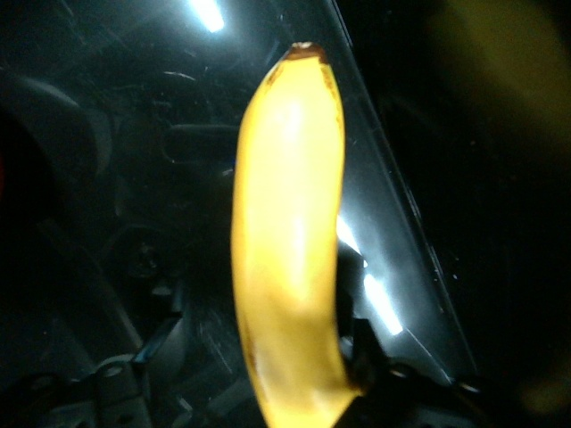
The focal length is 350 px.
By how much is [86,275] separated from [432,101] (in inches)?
5.90

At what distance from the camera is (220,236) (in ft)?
0.466

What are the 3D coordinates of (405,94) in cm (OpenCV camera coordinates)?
(4.4, -4.6, 12.8)

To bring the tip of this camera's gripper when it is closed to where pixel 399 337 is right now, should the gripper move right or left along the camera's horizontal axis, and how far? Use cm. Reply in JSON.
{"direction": "right", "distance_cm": 6.1}

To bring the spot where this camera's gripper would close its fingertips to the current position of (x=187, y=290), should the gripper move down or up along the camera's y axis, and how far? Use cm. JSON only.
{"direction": "up", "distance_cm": 3.2}

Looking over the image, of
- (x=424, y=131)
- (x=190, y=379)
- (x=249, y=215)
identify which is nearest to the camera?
(x=249, y=215)

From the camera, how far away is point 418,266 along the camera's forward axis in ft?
0.492

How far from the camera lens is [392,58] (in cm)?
12.7

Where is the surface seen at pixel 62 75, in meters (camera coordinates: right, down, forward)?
(-0.082, -0.052, 0.124)

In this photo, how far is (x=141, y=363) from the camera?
0.393ft

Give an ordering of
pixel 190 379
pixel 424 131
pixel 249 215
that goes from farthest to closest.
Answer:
1. pixel 190 379
2. pixel 424 131
3. pixel 249 215

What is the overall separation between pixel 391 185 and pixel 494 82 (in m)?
0.050

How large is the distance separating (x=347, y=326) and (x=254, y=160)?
90 mm

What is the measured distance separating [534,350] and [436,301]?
0.038m

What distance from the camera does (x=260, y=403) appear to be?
0.389ft

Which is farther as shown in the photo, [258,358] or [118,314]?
[118,314]

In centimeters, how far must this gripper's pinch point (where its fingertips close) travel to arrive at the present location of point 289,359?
5.5

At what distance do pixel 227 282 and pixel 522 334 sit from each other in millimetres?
118

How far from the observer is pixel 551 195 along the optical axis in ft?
0.353

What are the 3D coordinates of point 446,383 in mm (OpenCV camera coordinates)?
(74, 78, 161)

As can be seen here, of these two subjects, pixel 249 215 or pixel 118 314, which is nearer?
pixel 249 215

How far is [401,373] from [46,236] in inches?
5.55

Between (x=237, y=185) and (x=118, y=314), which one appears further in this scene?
(x=118, y=314)

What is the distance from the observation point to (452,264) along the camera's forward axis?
0.142 metres

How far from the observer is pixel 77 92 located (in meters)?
0.126

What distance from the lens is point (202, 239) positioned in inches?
5.60

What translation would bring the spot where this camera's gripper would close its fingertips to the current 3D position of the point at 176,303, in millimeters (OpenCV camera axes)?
(-37, -26, -18)
